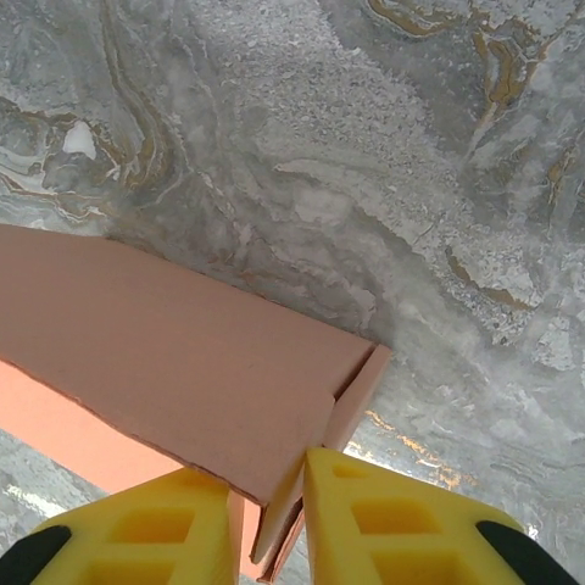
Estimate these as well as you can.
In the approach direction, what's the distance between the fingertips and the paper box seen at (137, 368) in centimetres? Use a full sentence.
Moving straight along its axis, the tool tip reaches the level of the paper box after 1.7 cm.
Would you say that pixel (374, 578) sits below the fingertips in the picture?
Yes.
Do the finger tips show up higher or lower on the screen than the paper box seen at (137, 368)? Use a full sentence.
The finger tips are lower in the 2D image.
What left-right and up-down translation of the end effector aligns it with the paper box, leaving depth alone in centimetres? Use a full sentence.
To aim the arm at the paper box, jog it 2.9 cm to the left and 1.3 cm up.
